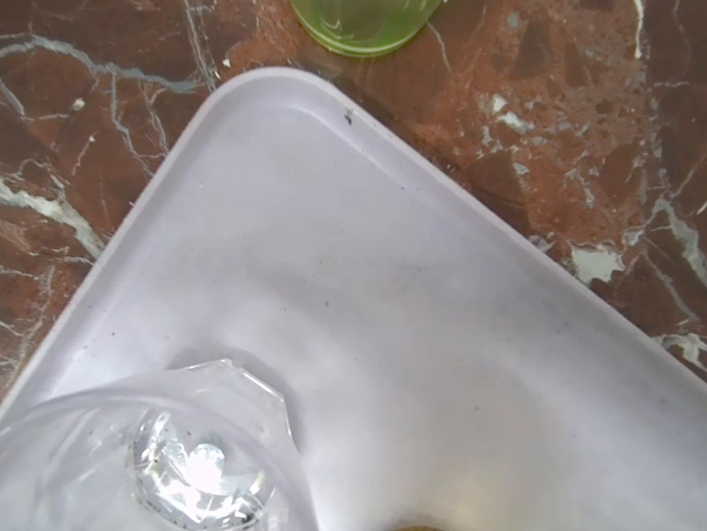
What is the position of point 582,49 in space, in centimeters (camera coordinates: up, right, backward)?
(7.9, 9.0, -19.8)

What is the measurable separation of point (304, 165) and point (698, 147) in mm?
159

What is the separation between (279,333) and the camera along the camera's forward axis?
0.590 feet

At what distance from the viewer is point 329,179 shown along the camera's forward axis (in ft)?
0.599

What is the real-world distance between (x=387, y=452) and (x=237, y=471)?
0.193 feet

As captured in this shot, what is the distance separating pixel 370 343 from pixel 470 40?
11.7cm

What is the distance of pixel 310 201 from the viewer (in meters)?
0.182

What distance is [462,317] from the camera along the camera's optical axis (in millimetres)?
187

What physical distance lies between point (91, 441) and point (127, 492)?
0.90 inches

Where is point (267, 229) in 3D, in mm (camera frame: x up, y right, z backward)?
(12, -34, -180)

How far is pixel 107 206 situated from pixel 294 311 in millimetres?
81

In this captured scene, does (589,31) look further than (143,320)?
Yes

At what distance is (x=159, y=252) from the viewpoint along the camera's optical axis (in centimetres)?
17.6

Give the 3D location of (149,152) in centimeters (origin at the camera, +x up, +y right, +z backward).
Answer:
(4.0, -7.9, -18.0)

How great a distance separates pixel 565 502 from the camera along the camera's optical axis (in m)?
0.190

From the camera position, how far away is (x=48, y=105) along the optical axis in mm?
177

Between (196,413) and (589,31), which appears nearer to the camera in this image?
(196,413)

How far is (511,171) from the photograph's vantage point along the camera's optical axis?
194 mm

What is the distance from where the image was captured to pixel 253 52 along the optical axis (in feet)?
0.607
